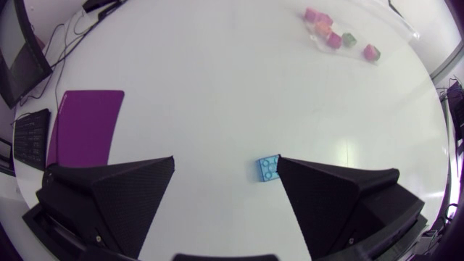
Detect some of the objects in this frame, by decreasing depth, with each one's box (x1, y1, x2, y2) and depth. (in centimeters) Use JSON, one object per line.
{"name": "pink cube", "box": [304, 7, 319, 23], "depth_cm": 30.9}
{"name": "pink cube", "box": [315, 12, 334, 26], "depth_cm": 30.7}
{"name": "orange cube", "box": [315, 21, 332, 38], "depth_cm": 30.5}
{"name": "green cube", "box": [342, 33, 357, 47], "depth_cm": 29.5}
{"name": "pink cube", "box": [327, 33, 342, 49], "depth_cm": 29.3}
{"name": "blue toy brick", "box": [257, 155, 279, 181], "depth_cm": 20.3}

